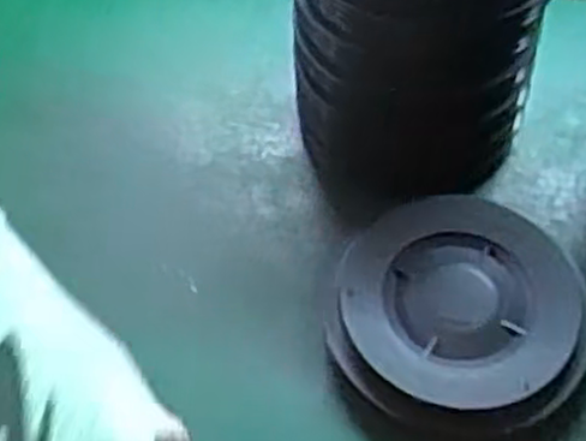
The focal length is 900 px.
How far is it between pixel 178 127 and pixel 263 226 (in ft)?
0.272

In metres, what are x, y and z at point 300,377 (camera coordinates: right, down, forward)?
(0.004, 0.074, 0.432)

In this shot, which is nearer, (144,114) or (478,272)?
(478,272)

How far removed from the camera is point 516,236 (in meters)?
0.441

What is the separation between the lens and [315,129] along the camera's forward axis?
1.585ft

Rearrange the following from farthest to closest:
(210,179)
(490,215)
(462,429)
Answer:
(210,179)
(490,215)
(462,429)

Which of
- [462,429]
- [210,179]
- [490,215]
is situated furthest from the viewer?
[210,179]

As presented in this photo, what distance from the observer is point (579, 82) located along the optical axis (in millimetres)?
520

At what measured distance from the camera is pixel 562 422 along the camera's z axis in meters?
0.416

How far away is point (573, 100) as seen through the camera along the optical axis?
51.5 centimetres

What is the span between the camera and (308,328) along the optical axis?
44.3 centimetres

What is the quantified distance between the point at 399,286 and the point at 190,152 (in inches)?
5.87

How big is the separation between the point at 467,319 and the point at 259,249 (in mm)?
115

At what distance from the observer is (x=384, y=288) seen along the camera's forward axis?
1.411 ft

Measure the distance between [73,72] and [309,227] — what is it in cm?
18.0

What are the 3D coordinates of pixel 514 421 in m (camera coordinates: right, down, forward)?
(0.096, 0.086, 0.397)

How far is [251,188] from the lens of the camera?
0.493 meters

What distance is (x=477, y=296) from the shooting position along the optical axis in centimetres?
43.1

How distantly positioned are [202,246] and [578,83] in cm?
23.7

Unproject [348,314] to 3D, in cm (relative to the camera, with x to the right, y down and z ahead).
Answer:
(2.6, 4.3, 42.1)

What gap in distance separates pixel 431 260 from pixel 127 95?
0.693ft

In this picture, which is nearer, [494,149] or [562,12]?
[494,149]
